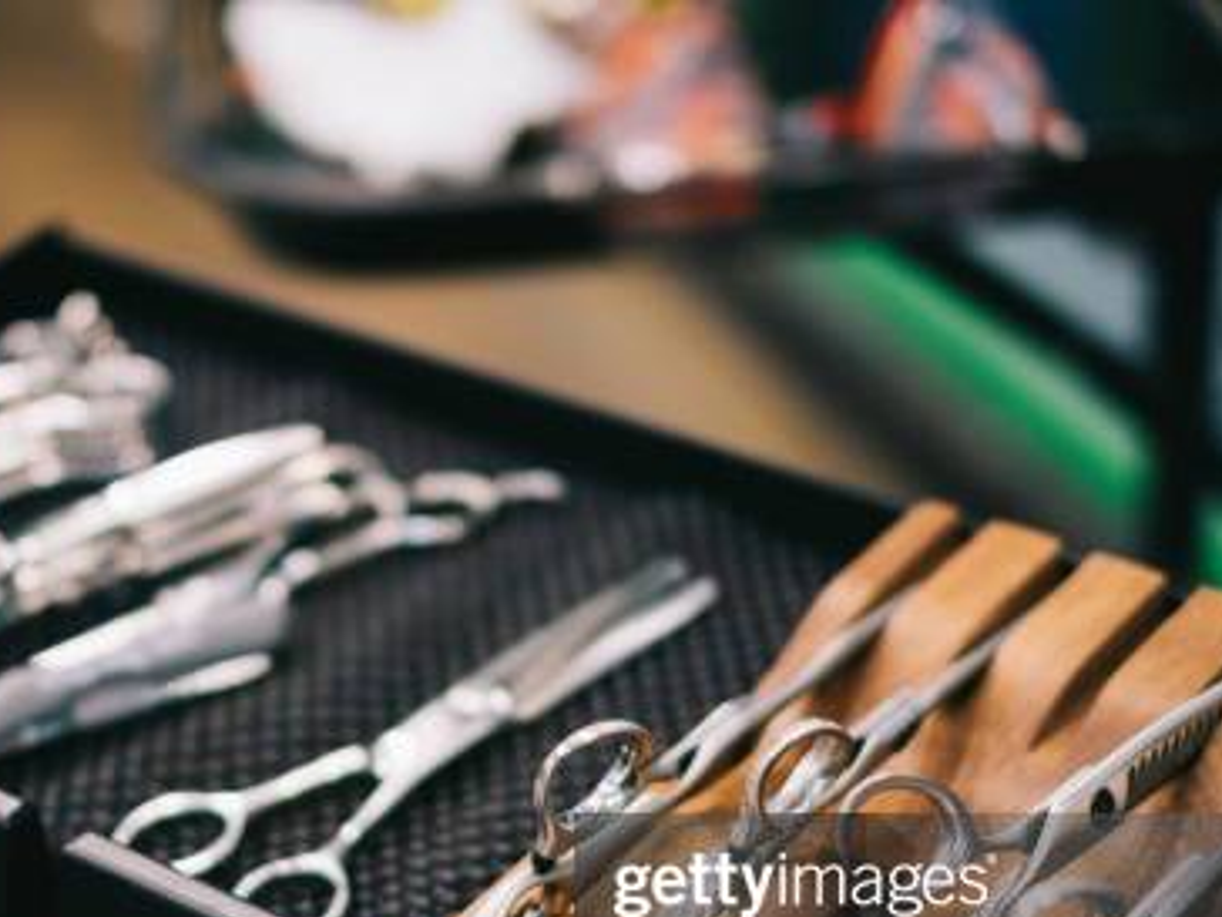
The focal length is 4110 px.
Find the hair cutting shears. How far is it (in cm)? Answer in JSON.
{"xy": [434, 733], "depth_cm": 100.3}
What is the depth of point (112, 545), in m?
1.065
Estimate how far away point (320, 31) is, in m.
1.336
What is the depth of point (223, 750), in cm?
101.7
